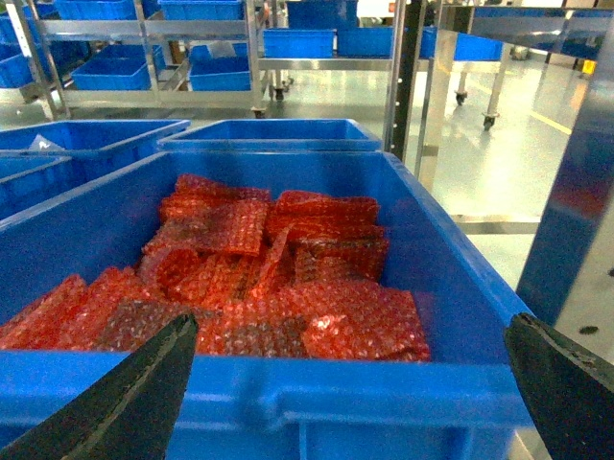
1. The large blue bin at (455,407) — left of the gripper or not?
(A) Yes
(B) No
(B)
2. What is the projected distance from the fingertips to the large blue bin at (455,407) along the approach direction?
0.015 meters.
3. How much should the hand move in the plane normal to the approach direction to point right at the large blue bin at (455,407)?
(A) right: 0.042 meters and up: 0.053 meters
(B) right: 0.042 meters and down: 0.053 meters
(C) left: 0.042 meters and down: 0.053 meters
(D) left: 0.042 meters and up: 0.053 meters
(B)
